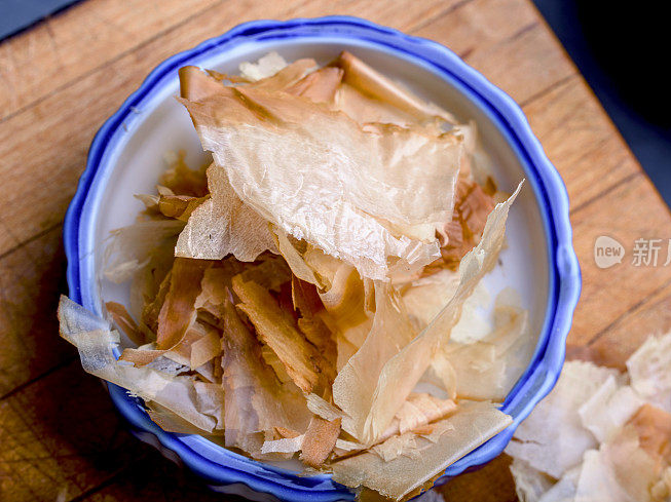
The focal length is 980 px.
The bowl interior measures 10.4 centimetres across.
By my estimate, the bonito flake located at 330,174 is 21.4 centimetres from the camera.
